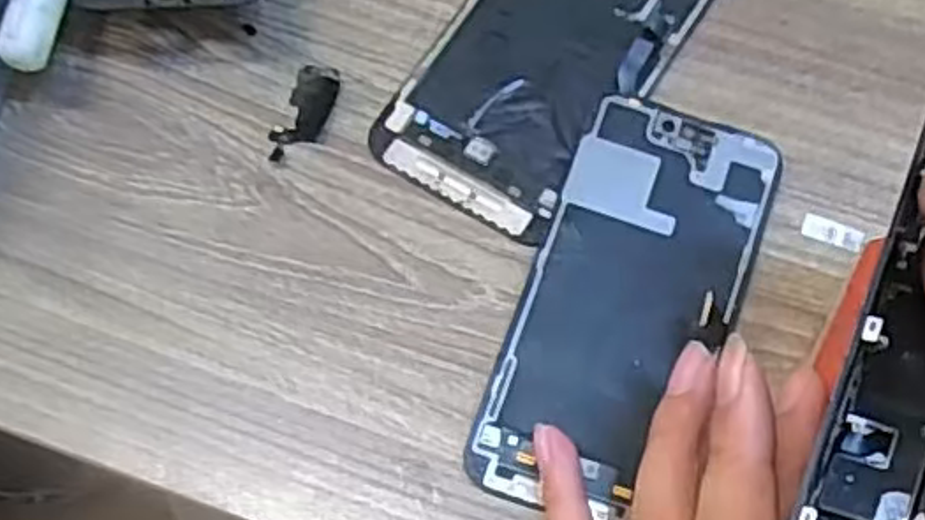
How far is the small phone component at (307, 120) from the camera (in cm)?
35.7
